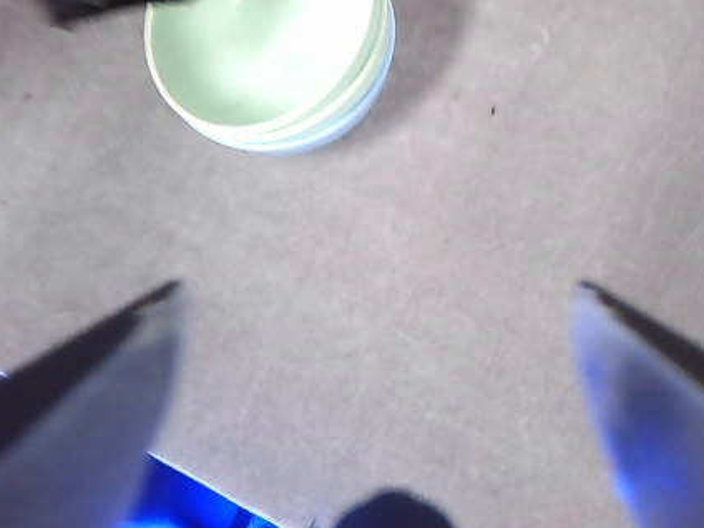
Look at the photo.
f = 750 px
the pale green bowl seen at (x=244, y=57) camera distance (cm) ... 46
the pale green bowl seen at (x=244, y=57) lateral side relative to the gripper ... left
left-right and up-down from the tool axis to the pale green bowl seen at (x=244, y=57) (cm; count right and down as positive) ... [-8, 4]
